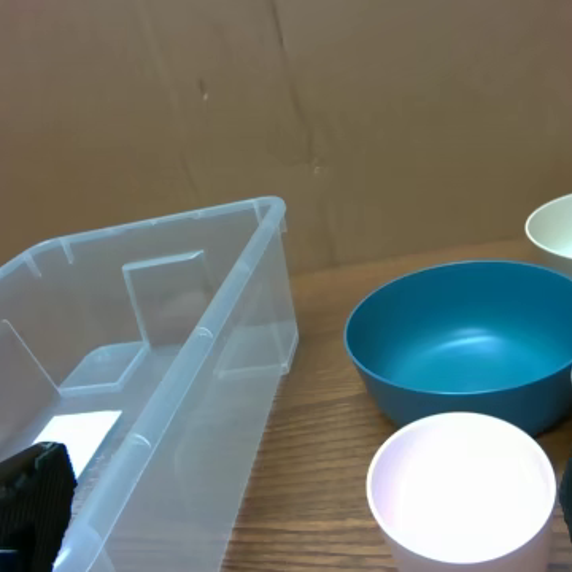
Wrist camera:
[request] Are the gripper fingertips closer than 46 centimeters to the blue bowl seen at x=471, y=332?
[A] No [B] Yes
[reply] [B] Yes
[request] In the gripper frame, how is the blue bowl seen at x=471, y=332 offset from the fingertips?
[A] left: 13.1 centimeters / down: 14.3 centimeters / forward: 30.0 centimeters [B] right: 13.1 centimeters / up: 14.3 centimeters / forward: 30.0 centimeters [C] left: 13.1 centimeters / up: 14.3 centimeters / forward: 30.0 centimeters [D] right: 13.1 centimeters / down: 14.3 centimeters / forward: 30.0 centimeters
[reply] [D] right: 13.1 centimeters / down: 14.3 centimeters / forward: 30.0 centimeters
